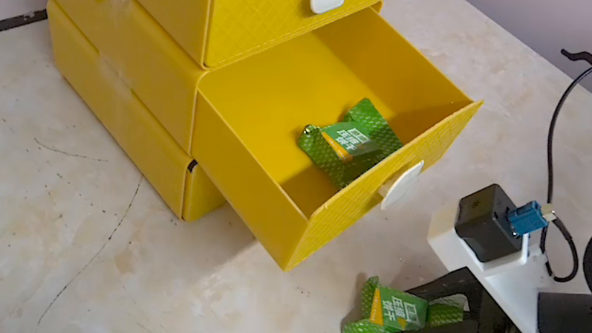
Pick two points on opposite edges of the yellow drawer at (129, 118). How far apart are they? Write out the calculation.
Physical span ≈ 20.8 cm
Edges: (48, 19), (206, 212)
Span in pixels = √((206 - 48)² + (212 - 19)²) = 249 px
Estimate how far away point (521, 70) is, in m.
0.676
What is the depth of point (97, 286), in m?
0.363
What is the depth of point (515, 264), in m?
0.289
